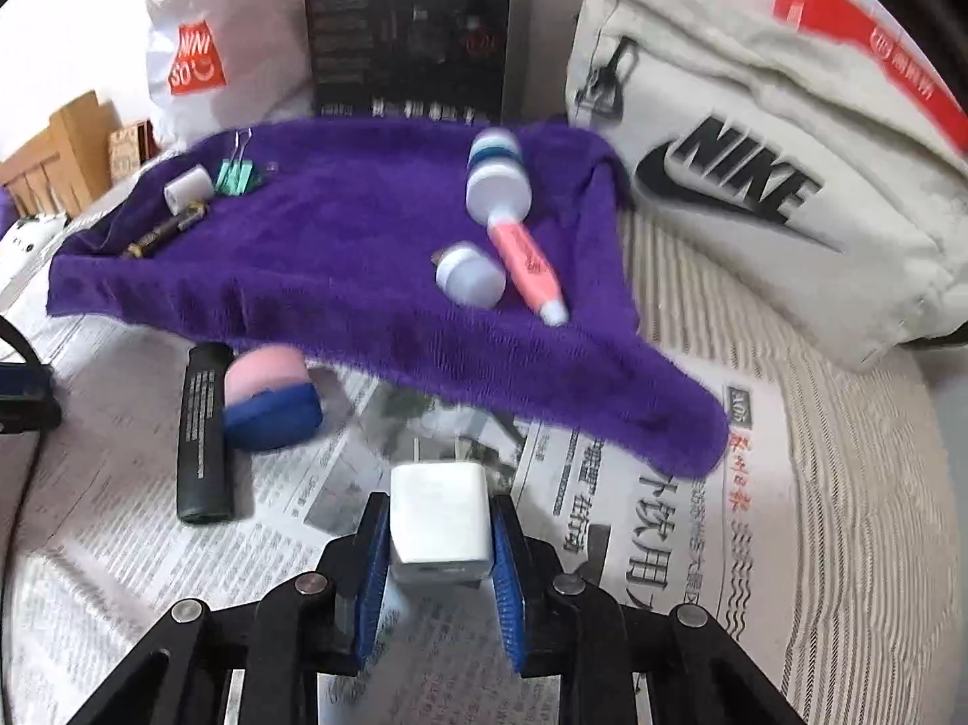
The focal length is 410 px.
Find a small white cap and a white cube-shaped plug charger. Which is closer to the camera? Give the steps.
Small white cap: at (471, 279), depth ≈ 16.0 cm
White cube-shaped plug charger: at (441, 524), depth ≈ 10.4 cm
Depths: 10.4 < 16.0
Closer: white cube-shaped plug charger
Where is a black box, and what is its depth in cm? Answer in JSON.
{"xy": [430, 61], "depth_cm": 28.6}
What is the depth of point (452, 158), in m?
0.259
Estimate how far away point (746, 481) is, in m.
0.126
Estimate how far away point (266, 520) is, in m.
0.124
